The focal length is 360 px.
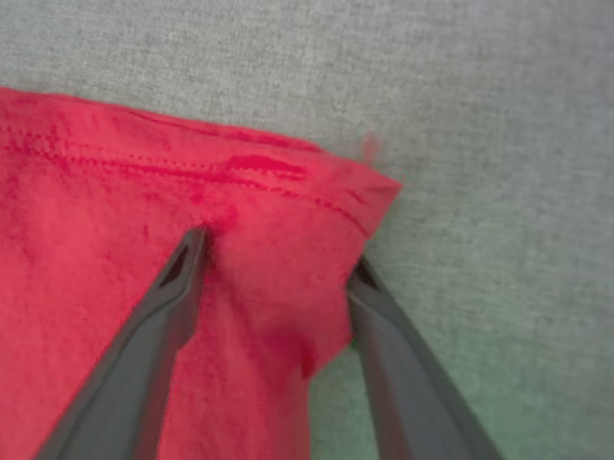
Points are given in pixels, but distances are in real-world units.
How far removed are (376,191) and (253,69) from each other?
4.9cm

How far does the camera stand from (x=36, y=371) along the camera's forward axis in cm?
9.5

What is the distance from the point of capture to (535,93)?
0.319 feet

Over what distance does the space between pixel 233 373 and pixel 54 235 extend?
2.60 inches

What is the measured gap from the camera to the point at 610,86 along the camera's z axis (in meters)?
0.097

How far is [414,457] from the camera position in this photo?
0.060 metres

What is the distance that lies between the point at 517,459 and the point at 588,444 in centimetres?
1.8

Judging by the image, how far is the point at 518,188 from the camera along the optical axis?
96 millimetres

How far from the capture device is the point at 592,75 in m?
0.098

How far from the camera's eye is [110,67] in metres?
0.099

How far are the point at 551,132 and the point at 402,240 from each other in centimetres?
4.7

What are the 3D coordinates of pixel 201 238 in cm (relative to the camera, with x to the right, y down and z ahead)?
(-2.8, 0.2, 9.1)

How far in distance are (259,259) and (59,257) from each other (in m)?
0.060

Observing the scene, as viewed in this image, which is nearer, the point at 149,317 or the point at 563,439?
the point at 149,317

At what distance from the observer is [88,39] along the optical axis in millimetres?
100

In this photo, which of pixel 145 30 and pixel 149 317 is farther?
pixel 145 30

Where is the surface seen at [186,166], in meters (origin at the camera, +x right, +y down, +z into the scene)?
(-0.033, -0.018, 0.095)

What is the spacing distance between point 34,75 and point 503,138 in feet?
0.453

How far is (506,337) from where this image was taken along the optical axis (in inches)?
3.68

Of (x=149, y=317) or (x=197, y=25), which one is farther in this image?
(x=197, y=25)

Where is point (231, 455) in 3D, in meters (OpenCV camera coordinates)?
(-0.019, 0.058, 0.091)
